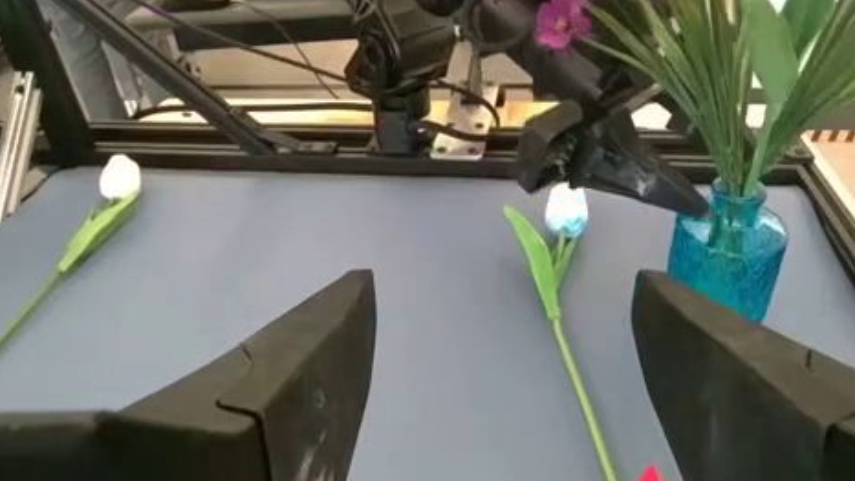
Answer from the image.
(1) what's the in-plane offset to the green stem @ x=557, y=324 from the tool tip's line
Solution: right by 0.058 m / down by 0.166 m
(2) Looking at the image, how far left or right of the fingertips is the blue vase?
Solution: right by 0.146 m
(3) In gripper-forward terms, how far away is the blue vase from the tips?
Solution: 0.211 m
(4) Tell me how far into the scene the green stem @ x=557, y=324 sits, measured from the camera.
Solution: 0.401 m
